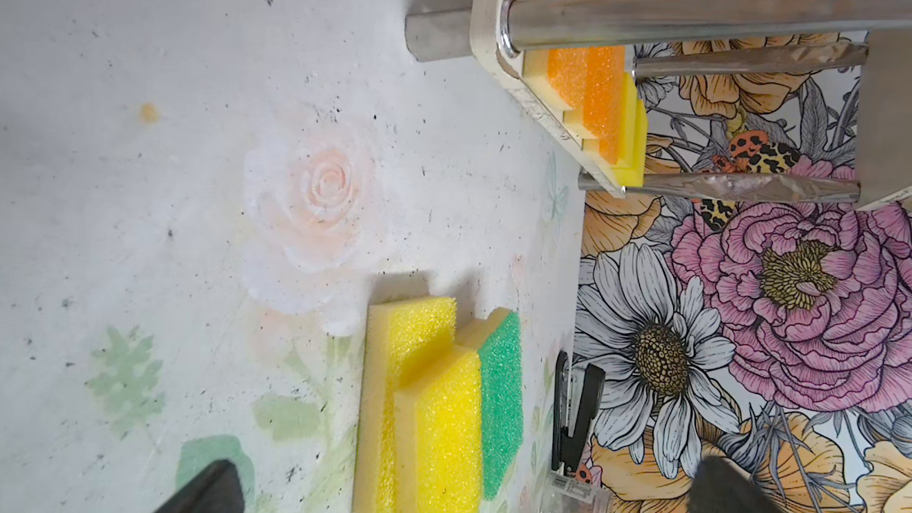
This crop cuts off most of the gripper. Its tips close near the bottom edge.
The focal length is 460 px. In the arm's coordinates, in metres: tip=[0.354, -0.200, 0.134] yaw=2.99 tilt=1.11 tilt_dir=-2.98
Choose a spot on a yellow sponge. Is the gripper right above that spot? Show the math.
Yellow sponge: pixel (438, 406)
Where the gripper would land: (129, 353)
Offset right in the picture ≈ 0.122 m
Offset up in the picture ≈ -0.071 m
Picture right, in the arm's axes = (cos(yaw), sin(yaw)) = (cos(2.99), sin(2.99)) = (-0.989, 0.151)
Picture up, in the arm's axes = (-sin(yaw), cos(yaw)) = (-0.151, -0.989)
Move = offset right × picture right + offset up × picture up = 0.122 × (-0.989, 0.151) + (-0.071) × (-0.151, -0.989) = (-0.110, 0.089) m
New position = tip + move = (0.354, -0.200) + (-0.110, 0.089) = (0.244, -0.111) m
Distance to move = √((-0.110)² + 0.089²) = 0.141 m
Lined up (within 0.02 m)? 0.141 ≥ 0.02, so no
